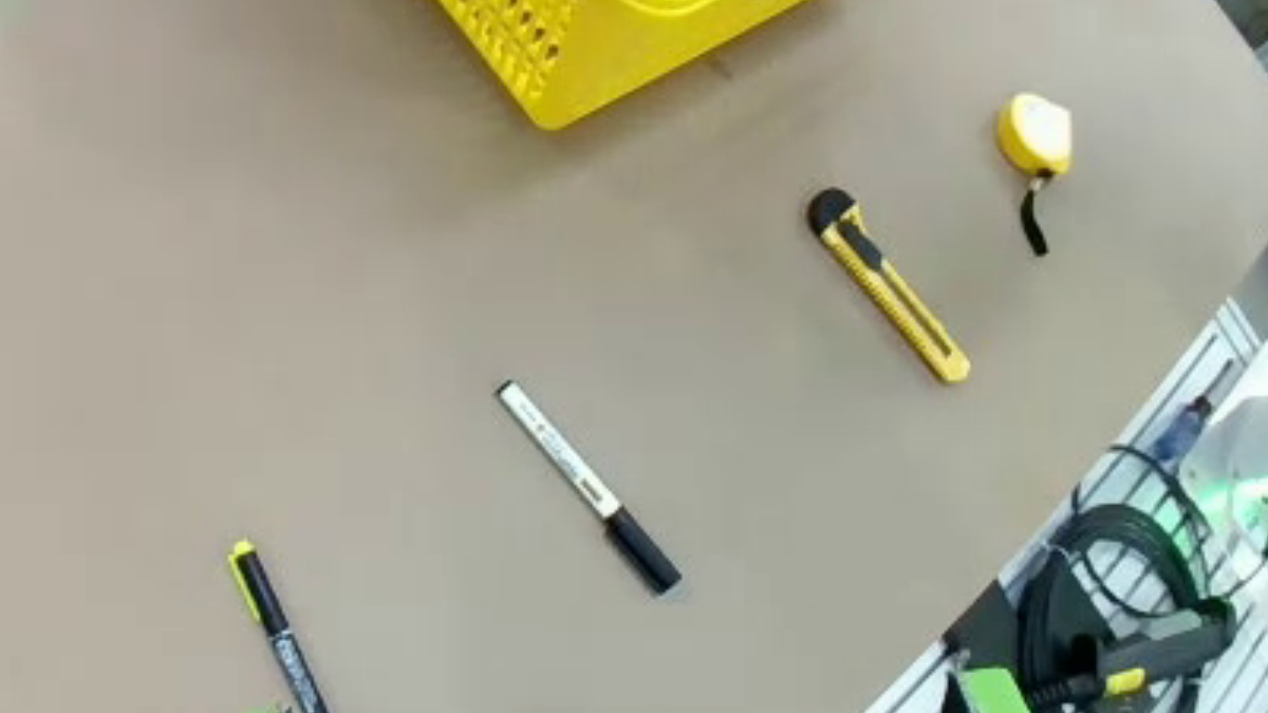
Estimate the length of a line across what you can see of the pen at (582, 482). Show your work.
True size ≈ 13.7 cm
Endpoints: (502, 385), (670, 587)
Size in the image = √((670 − 502)² + (587 − 385)²) = 263 px
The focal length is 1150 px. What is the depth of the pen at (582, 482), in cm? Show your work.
Distance = focal length × true size ÷ size in the image = 1150 × 13.7 ÷ 263 = 59.9 cm
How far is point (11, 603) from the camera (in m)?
0.496
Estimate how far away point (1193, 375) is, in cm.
96.2
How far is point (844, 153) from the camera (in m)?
0.721
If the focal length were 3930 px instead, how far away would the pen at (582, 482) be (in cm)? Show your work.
Distance = focal length × true size ÷ size in the image = 3930 × 13.7 ÷ 263 = 204.7 cm
